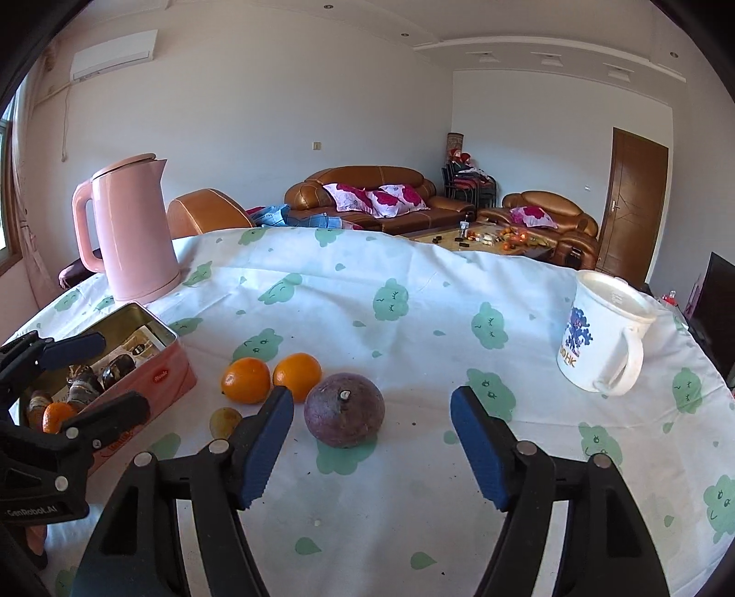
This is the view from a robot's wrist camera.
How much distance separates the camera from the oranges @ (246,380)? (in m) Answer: 0.192 m.
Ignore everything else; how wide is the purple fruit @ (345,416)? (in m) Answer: 0.051 m.
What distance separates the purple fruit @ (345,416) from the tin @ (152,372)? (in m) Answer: 0.159 m.
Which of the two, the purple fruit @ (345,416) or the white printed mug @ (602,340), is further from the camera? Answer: The white printed mug.
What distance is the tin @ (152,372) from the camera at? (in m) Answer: 0.170 m.
